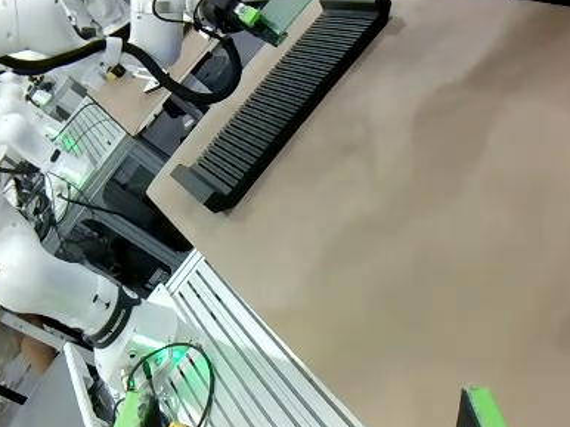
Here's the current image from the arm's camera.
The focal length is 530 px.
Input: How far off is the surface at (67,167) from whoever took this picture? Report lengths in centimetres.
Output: The distance from the camera to the surface at (67,167) is 188.0cm.
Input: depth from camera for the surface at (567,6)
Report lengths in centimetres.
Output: The surface at (567,6) is at a depth of 62.9cm.
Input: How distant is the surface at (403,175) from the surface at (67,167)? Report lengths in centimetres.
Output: distance from the surface at (67,167) to the surface at (403,175) is roughly 155.9cm
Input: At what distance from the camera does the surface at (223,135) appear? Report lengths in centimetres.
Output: Relative to the camera, the surface at (223,135) sits at a depth of 97.8cm.
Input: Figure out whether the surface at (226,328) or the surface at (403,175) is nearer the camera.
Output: Of the surface at (403,175) and the surface at (226,328), the one in front from the camera's view is the surface at (403,175).
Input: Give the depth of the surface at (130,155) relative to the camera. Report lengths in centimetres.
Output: The surface at (130,155) has a depth from the camera of 202.9cm.
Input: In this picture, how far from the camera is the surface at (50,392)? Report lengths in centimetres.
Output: The range from the camera to the surface at (50,392) is 111.4cm.
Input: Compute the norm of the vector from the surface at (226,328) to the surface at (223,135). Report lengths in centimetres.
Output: The segment joining the surface at (226,328) and the surface at (223,135) has a length of 35.7cm.
